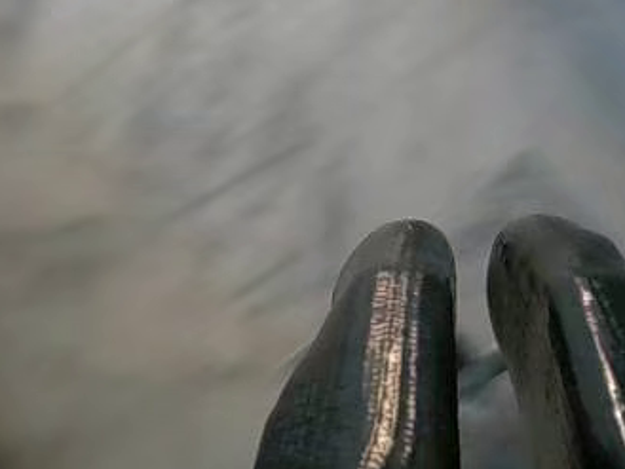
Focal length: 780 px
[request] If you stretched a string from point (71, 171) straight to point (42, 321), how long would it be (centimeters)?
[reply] Around 14.6 cm
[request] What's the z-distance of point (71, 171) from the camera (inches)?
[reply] Around 30.5 in
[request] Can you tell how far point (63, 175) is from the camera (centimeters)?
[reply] Around 78.0 cm
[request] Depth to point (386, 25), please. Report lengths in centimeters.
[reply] Around 71.1 cm
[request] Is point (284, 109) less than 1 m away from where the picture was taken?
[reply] Yes
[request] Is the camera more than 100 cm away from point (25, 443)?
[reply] No
